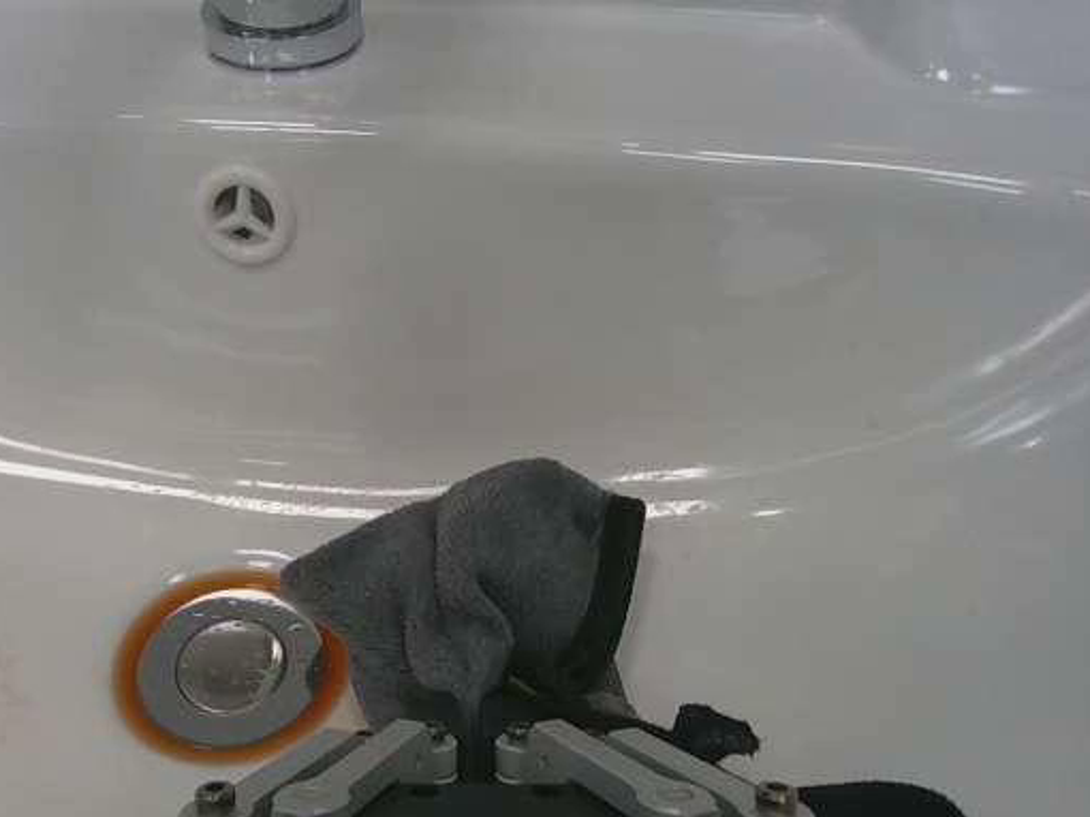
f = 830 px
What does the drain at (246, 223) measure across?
3 cm
